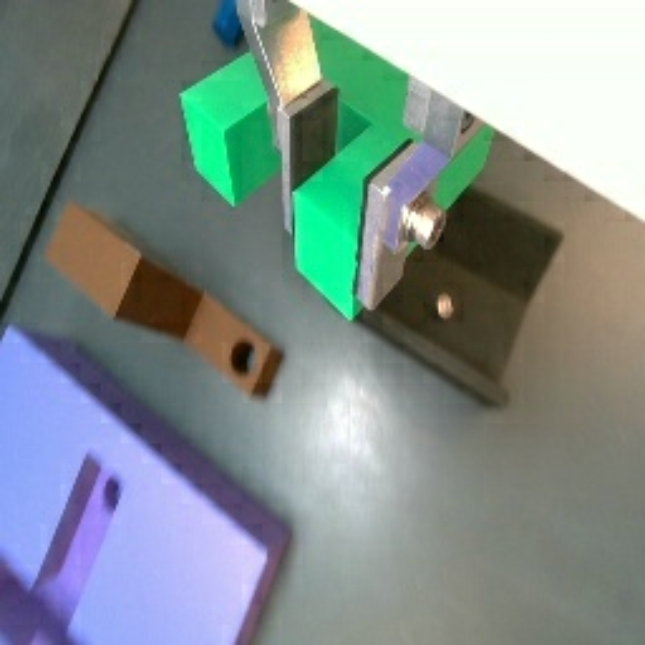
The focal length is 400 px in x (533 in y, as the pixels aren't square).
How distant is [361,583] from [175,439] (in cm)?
15.2

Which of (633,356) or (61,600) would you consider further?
(61,600)

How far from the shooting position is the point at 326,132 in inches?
5.96

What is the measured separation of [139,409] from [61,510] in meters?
0.068

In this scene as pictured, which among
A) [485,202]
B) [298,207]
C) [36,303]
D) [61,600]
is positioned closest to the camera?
[298,207]

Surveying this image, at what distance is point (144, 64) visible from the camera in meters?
0.359

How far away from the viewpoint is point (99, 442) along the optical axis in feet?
0.850

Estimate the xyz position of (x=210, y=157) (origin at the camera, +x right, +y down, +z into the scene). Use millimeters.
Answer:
(-49, -59, 184)

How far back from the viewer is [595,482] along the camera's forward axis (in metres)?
0.242

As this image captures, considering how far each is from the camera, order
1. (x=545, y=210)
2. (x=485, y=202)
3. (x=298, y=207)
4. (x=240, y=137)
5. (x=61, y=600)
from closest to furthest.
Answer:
(x=298, y=207)
(x=240, y=137)
(x=485, y=202)
(x=545, y=210)
(x=61, y=600)

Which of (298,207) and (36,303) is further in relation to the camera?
(36,303)

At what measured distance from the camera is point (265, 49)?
124 millimetres

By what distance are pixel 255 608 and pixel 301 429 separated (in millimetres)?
91

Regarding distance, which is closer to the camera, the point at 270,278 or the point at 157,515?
the point at 157,515

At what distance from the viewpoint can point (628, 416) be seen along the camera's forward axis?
0.243 m

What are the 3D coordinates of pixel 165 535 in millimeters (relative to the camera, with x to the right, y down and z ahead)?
(-92, 97, 241)

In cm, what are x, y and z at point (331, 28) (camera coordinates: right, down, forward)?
(0.9, -11.8, 20.8)

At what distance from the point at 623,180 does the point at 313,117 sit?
0.101m

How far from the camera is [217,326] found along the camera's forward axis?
0.277 m

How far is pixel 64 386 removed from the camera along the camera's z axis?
10.64 inches

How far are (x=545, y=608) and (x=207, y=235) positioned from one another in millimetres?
306

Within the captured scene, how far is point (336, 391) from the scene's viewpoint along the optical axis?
28.4cm
